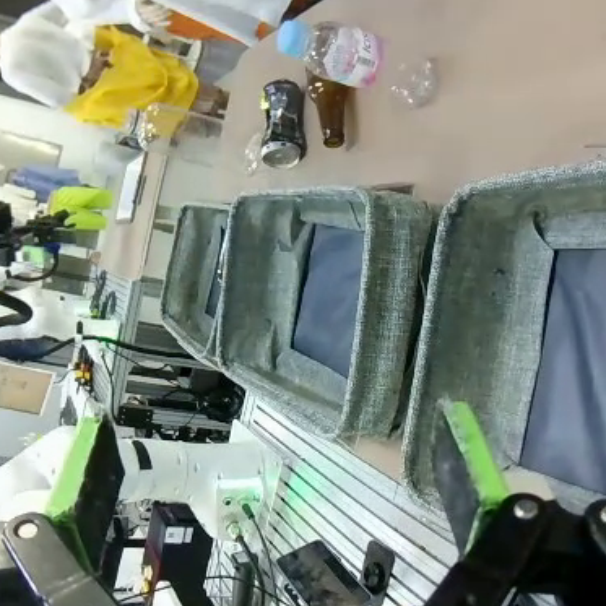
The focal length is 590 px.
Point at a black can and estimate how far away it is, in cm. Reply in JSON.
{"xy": [281, 96], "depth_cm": 83.7}
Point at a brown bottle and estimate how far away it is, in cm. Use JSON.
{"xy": [328, 109], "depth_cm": 71.0}
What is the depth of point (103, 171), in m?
5.937
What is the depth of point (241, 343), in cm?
75.7
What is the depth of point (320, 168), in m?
0.772
